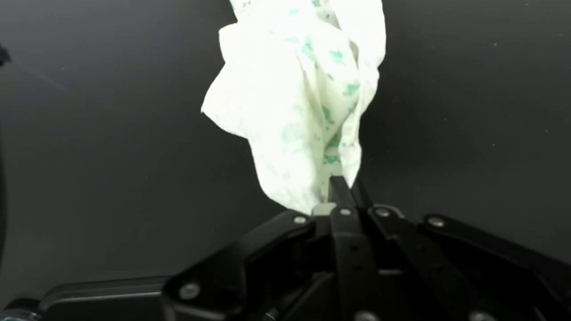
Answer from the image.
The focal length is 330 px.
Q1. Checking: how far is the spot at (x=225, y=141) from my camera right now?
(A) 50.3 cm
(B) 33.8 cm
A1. B

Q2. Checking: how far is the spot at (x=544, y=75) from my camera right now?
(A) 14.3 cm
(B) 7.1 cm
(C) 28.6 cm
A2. C

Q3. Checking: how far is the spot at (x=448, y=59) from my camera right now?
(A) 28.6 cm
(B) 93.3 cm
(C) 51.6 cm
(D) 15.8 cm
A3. A

